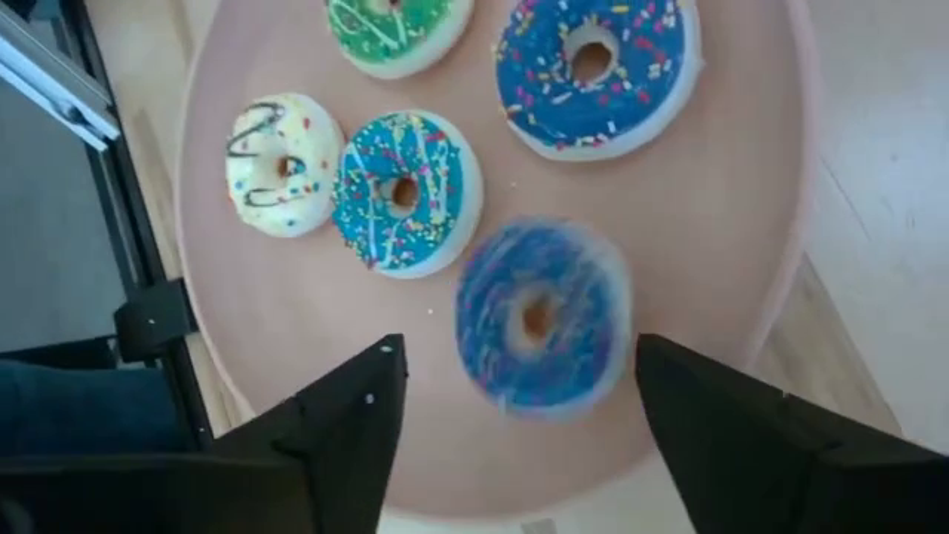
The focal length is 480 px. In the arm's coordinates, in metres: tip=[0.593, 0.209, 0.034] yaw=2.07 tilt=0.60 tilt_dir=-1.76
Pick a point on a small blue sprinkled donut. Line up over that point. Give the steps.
Small blue sprinkled donut: at (407, 186)
Going straight down, the gripper lands at: (538, 346)
Gap right in the picture ≈ -0.043 m
Gap up in the picture ≈ 0.044 m
Picture right, in the arm's axes = (cos(yaw), sin(yaw)) = (cos(2.07), sin(2.07)) = (-0.479, 0.878)
Picture up, in the arm's axes = (-sin(yaw), cos(yaw)) = (-0.878, -0.479)
Move = gap right × picture right + gap up × picture up = -0.043 × (-0.479, 0.878) + 0.044 × (-0.878, -0.479) = (-0.018, -0.059) m
Goal = tip + move = (0.593, 0.209) + (-0.018, -0.059) = (0.575, 0.150) m
Distance to move = √((-0.018)² + (-0.059)²) = 0.062 m
Lined up before moving (within 0.02 m)? 0.062 ≥ 0.02, so no
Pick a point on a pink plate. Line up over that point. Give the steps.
Pink plate: at (697, 202)
Going straight down, the gripper lands at: (538, 346)
Gap right in the picture ≈ 0.035 m
Gap up in the picture ≈ 0.035 m
Picture right, in the arm's axes = (cos(yaw), sin(yaw)) = (cos(2.07), sin(2.07)) = (-0.479, 0.878)
Picture up, in the arm's axes = (-sin(yaw), cos(yaw)) = (-0.878, -0.479)
Move = gap right × picture right + gap up × picture up = 0.035 × (-0.479, 0.878) + 0.035 × (-0.878, -0.479) = (-0.047, 0.014) m
Goal = tip + move = (0.593, 0.209) + (-0.047, 0.014) = (0.546, 0.223) m
Distance to move = √((-0.047)² + 0.014²) = 0.049 m
Lined up before moving (within 0.02 m)? 0.049 ≥ 0.02, so no
